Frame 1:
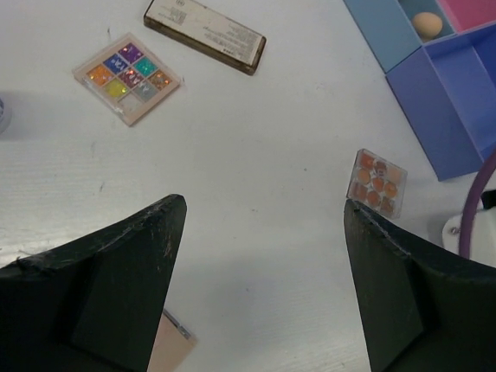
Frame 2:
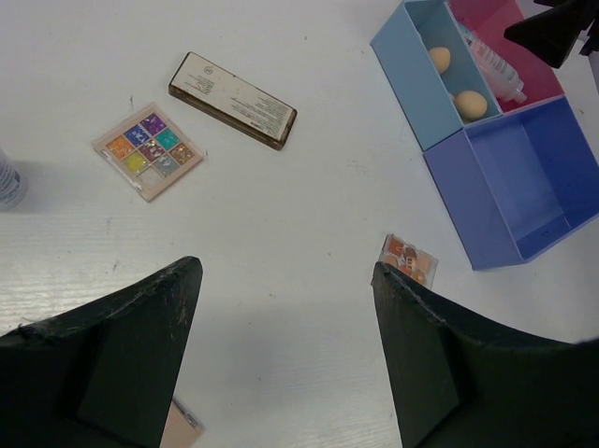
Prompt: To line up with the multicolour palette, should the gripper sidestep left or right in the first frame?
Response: left

